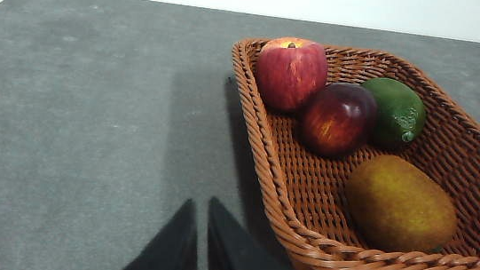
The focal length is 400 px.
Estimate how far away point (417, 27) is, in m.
0.745
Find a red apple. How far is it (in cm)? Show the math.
Pixel: (291, 68)
Opposite edges: (291, 37), (291, 110)
Apparent span = 110 - 37 = 73 px
Actual span ≈ 7.3 cm
Depth = focal length · actual span / apparent span = 400 · 7.3 / 73 = 40.0 cm
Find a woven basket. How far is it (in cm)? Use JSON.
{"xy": [301, 183], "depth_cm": 31.7}
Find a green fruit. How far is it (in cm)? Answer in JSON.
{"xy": [402, 115], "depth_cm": 34.5}
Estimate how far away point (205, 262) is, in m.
0.255
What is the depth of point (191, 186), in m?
0.312
